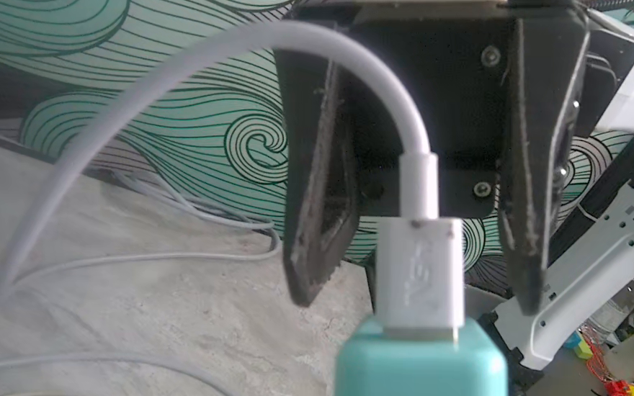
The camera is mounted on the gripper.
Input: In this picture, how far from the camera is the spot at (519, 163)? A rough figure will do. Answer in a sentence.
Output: In camera coordinates, the spot at (519, 163) has a depth of 11 centimeters.
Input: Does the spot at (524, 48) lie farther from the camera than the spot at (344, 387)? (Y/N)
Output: Y
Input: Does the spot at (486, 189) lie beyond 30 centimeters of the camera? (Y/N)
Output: N
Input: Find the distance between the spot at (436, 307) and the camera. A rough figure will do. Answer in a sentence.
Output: The photo places the spot at (436, 307) at a depth of 7 centimeters.
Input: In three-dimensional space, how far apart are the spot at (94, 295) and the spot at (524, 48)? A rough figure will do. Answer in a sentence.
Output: The distance separating the spot at (94, 295) and the spot at (524, 48) is roughly 48 centimeters.
